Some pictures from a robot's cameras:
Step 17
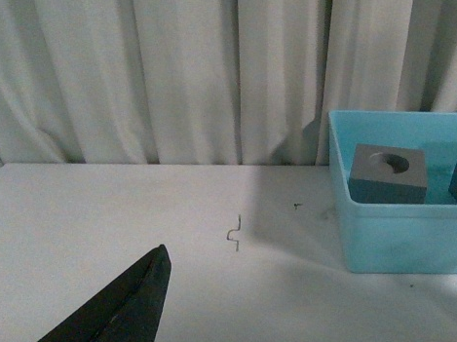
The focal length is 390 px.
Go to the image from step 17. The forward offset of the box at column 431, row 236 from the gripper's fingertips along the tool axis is 238 millimeters.
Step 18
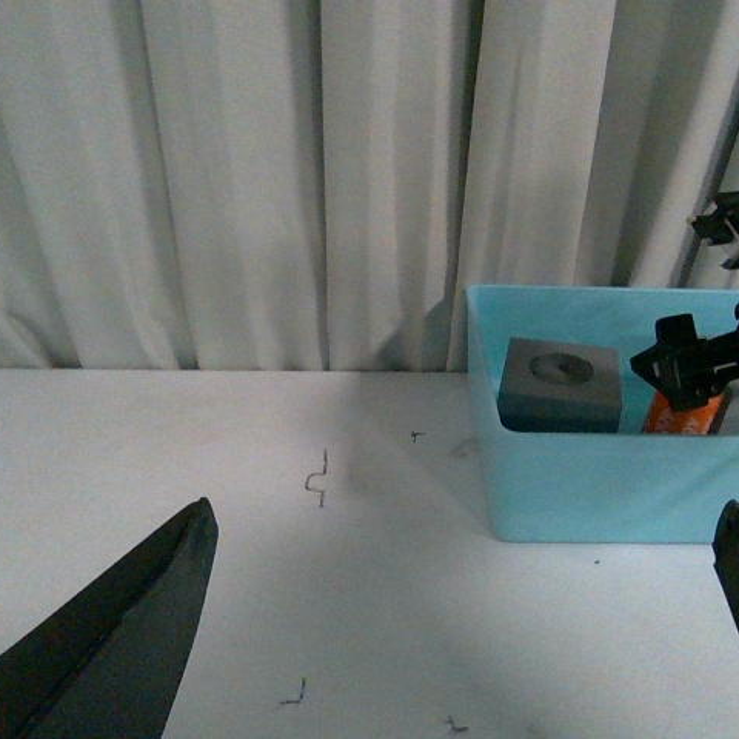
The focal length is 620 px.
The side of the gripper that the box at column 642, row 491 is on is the right.
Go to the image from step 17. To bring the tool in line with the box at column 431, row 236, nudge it right.
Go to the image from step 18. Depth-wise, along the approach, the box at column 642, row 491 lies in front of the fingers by 237 millimeters.
